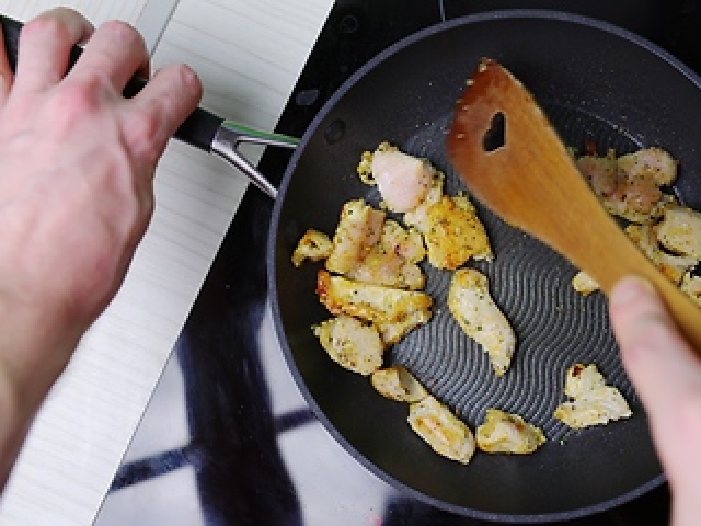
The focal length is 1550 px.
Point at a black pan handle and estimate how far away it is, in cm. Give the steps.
Position in the image: (193, 126)
Edges: (3, 31), (277, 191)
Apparent span = sqrt((277 - 3)**2 + (191 - 31)**2) = 317 px
Actual span ~ 15.5 cm
Depth = focal length * actual span / apparent span = 1550 * 15.5 / 317 = 75.8 cm
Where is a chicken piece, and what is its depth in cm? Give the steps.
Position in the image: (373, 301)
Edges: (316, 288), (430, 314)
Apparent span = sqrt((430 - 316)**2 + (314 - 288)**2) = 117 px
Actual span ~ 6.5 cm
Depth = focal length * actual span / apparent span = 1550 * 6.5 / 117 = 86.1 cm
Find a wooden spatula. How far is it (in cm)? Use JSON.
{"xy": [550, 191], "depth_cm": 76.2}
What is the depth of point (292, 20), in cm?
88.2
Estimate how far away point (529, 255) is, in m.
0.886
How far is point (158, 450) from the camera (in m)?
0.856
